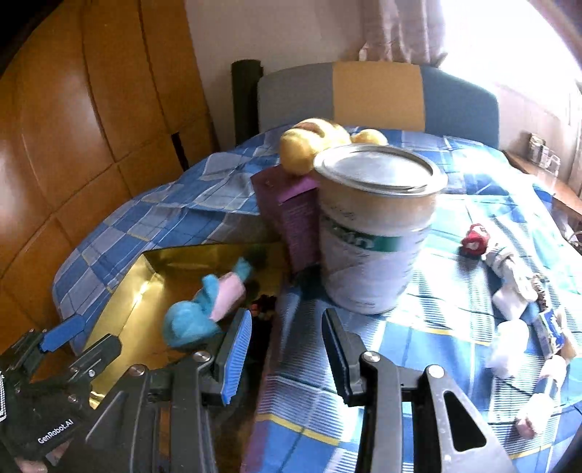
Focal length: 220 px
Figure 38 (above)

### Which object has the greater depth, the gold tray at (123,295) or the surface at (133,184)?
the surface at (133,184)

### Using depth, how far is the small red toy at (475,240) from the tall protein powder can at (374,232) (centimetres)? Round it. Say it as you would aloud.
twenty-four centimetres

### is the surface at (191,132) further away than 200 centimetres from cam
no

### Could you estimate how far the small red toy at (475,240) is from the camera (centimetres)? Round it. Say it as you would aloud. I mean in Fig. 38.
twenty-six centimetres

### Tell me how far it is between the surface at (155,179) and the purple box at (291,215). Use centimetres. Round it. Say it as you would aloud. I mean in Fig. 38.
one hundred six centimetres

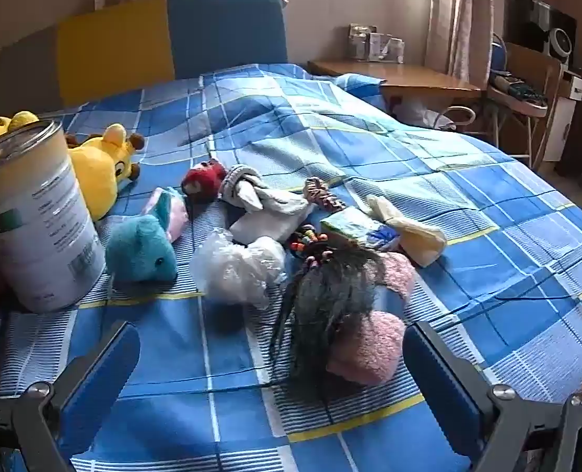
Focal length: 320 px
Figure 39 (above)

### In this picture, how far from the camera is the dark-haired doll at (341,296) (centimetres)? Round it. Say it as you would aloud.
twenty-two centimetres

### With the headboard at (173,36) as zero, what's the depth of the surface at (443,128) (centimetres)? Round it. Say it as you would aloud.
twenty-four centimetres

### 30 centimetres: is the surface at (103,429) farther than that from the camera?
no

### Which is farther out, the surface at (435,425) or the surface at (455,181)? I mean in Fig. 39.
the surface at (455,181)

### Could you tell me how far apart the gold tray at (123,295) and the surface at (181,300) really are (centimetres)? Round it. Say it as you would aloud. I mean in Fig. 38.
eleven centimetres

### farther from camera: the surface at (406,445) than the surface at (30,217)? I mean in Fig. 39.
no

